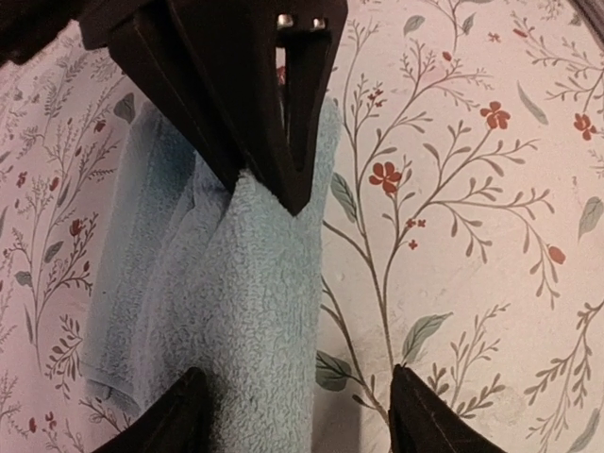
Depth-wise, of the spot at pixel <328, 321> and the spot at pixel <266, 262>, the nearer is the spot at pixel <266, 262>.
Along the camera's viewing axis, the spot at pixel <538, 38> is 155 mm out.
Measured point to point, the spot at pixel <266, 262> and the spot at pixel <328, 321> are 50 mm apart.
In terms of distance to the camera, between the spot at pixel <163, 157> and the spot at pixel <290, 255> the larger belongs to the spot at pixel <163, 157>.
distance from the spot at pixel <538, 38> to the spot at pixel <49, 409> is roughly 407 mm
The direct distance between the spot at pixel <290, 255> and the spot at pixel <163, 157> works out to 83 mm.
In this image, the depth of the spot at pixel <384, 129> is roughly 152 mm.
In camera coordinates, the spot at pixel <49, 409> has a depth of 137 mm.
